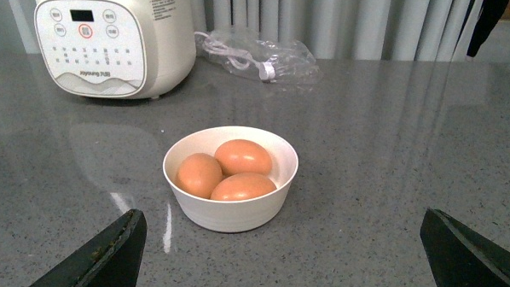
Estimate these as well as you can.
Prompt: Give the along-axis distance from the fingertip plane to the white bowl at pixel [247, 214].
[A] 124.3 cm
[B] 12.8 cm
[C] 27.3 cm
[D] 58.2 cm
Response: B

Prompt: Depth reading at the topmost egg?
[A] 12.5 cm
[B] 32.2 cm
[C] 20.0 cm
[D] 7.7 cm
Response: B

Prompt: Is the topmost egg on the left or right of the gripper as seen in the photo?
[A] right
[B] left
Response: B

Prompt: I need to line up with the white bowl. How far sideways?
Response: Left 1.0 cm.

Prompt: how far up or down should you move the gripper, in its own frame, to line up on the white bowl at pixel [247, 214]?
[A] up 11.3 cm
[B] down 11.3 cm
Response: B

